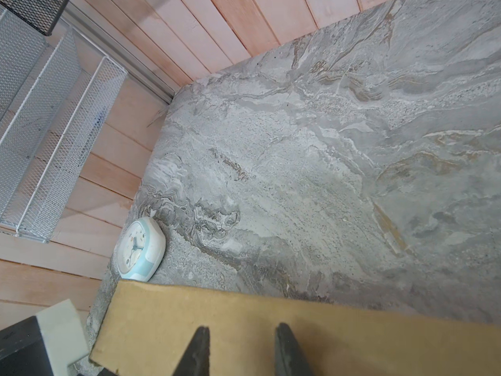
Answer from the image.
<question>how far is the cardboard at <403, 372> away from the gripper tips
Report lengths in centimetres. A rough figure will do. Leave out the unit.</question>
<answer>5</answer>
